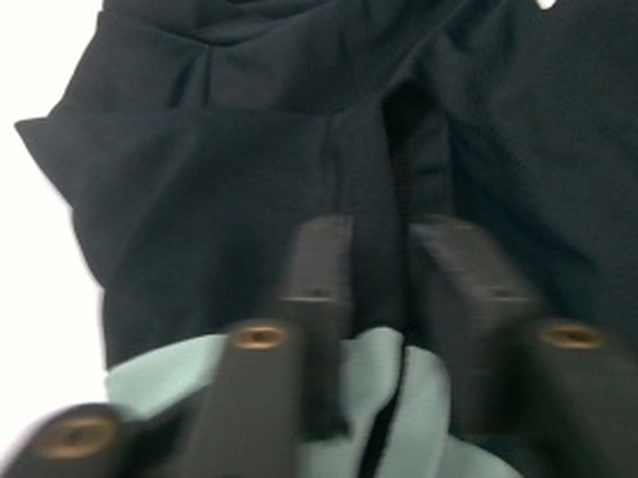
Please report the distance between the lens and pixel (542, 95). Give it in metres.
=> 0.177
Is pixel (266, 47) further away from the camera than pixel (95, 181)?
=> yep
Does pixel (63, 236) lie farther from the camera than pixel (220, 218)?
=> yep
How far off is pixel (456, 86) from whoever took this picture? Give it in metres.
=> 0.180
How much distance separates the camera from pixel (45, 211)? Give it in metres.
=> 0.172
